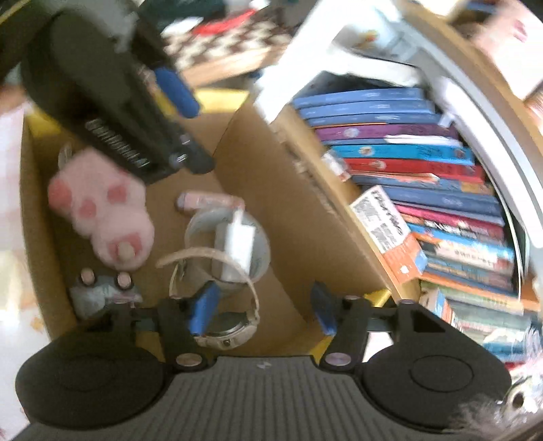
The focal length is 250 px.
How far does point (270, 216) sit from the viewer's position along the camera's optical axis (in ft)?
0.851

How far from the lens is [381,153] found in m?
0.351

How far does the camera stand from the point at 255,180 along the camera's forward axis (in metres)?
0.262

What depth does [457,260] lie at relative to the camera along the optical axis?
1.006 feet

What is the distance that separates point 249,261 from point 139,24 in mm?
201

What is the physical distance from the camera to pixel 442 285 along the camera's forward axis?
32.3 centimetres

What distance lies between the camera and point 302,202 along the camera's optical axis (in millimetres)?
224

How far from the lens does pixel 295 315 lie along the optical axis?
0.882 feet

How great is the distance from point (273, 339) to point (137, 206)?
0.181 metres

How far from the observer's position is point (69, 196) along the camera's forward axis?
0.144 meters

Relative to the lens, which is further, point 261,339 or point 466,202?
point 466,202

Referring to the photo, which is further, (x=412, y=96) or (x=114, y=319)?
(x=412, y=96)

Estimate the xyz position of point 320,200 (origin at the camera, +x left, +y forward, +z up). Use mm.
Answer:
(-50, 211, 21)

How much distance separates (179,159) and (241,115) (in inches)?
6.43

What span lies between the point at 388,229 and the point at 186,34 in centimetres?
46.1

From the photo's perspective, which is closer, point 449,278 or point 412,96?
point 412,96

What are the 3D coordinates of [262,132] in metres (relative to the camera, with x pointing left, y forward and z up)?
(0.000, 0.236, 0.091)
